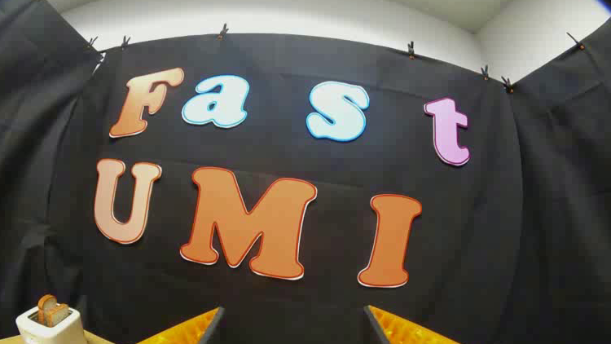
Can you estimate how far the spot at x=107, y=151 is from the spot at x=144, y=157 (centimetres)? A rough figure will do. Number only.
19
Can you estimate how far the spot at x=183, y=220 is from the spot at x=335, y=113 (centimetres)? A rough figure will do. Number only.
58
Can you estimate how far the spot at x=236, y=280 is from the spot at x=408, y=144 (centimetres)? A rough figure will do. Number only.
68
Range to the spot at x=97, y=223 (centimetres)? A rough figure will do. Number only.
70
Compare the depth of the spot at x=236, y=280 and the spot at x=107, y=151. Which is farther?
spot at x=107, y=151
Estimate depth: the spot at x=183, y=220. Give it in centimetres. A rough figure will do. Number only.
71
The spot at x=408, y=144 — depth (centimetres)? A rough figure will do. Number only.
78
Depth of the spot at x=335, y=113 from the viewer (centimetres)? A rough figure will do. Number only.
81
